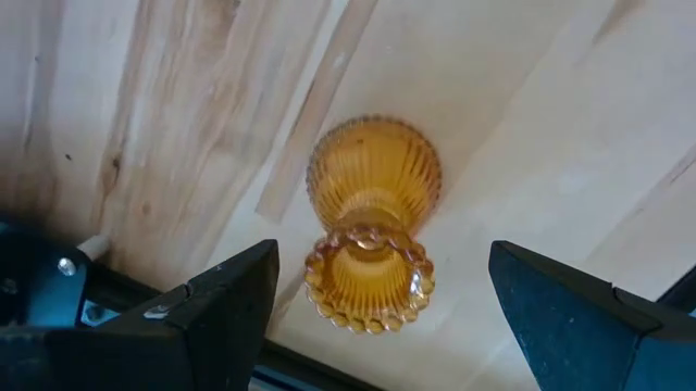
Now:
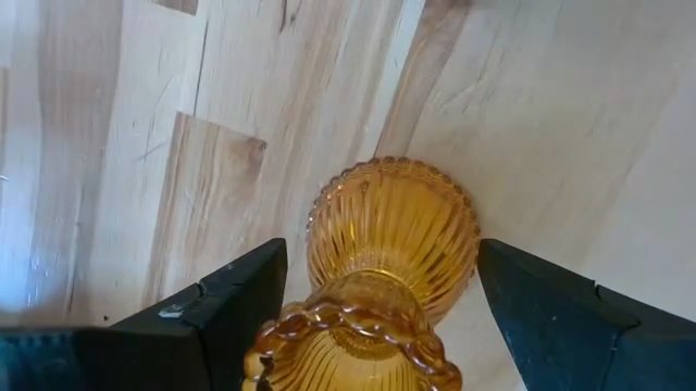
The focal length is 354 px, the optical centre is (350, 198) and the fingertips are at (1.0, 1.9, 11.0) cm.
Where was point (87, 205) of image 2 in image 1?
[47, 41]
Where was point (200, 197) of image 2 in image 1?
[171, 45]
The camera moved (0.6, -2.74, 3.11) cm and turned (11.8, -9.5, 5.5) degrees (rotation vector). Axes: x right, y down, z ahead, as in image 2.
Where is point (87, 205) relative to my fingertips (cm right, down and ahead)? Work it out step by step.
In image 1: (47, 41)
Lens distortion: small
Corrected for the turn = (47, 41) rotated by (-11.8, 9.5, -5.5) degrees = (141, 156)
Disparity in x = 141 - 87 = 54 px
Pixels from centre = 141 - 350 = -209 px
Depth = (focal length × move right - pixels from centre × move ahead) / disparity = (354 × 0.6 - (-209) × 3.11) / 54 = (212.4 - (-649.99)) / 54 = 862.39 / 54 = 16.0 cm
Right of the camera ≈ -12.1 cm
Down from the camera ≈ 0.3 cm
From the fingertips = (right, down, depth) - fingertips = (-12.1, 0.3, 16.0) - (1.0, 1.9, 11.0) = (-13.1, -1.6, 5.0) cm
Between the fingers? no
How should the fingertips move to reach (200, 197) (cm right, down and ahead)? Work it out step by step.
In image 1: (171, 45)
Lens distortion: small
Corrected for the turn = (171, 45) rotated by (-11.8, 9.5, -5.5) degrees = (239, 145)
Disparity in y = 145 - 197 = -52 px
Pixels from centre = 145 - 198 = -53 px
Depth = (focal length × move down - pixels from centre × move ahead) / disparity = (354 × (-2.74) - (-53) × 3.11) / (-52) = (-969.96 - (-164.83)) / (-52) = -805.13 / (-52) = 15.5 cm
Right of the camera = (x - centre x) × depth / focal length = (200 - 350) × 15.5 / 354 = -6.6 cm
Down from the camera = (y - centre y) × depth / focal length = (197 - 198) × 15.5 / 354 = 0.0 cm
From the fingertips = (right, down, depth) - fingertips = (-6.6, 0.0, 15.5) - (1.0, 1.9, 11.0) = (-7.6, -1.9, 4.5) cm
Between the fingers? no
